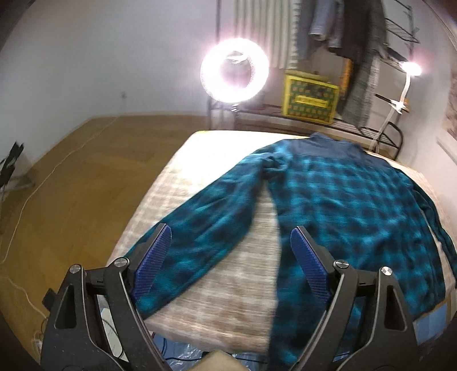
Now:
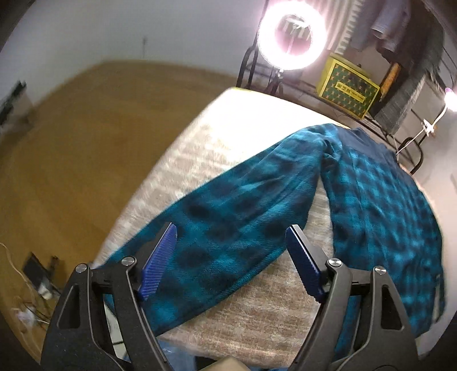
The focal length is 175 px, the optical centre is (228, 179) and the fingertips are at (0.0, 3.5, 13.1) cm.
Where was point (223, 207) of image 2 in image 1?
[183, 226]
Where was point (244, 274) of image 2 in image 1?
[199, 270]
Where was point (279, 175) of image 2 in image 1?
[225, 195]
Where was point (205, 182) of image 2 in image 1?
[171, 211]
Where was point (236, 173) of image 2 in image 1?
[193, 201]
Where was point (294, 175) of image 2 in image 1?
[236, 192]
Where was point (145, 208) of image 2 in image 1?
[133, 235]
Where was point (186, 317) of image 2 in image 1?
[160, 304]
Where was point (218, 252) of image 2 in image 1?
[181, 257]
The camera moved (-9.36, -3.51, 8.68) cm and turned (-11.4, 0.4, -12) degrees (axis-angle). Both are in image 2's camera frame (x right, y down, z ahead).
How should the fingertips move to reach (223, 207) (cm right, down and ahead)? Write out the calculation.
Match in image 1: (183, 226)
Lens distortion: too large to triangulate
Estimated depth ≈ 25.1 cm
Right of the camera = (x - centre x) · depth / focal length = (223 - 228) · 25.1 / 175 = -0.7 cm
Down from the camera = (y - centre y) · depth / focal length = (207 - 179) · 25.1 / 175 = 4.0 cm
From the fingertips = (right, down, depth) - fingertips = (-0.7, 4.0, 25.1) - (0.0, 3.5, 13.1) = (-0.7, 0.5, 12.0) cm
Between the fingers? no
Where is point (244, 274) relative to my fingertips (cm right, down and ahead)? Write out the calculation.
Match in image 1: (199, 270)
Lens distortion: too large to triangulate
Estimated depth ≈ 19.3 cm
Right of the camera ≈ 2.0 cm
Down from the camera ≈ 11.8 cm
From the fingertips = (right, down, depth) - fingertips = (2.0, 11.8, 19.3) - (0.0, 3.5, 13.1) = (2.0, 8.3, 6.2) cm
Between the fingers? no
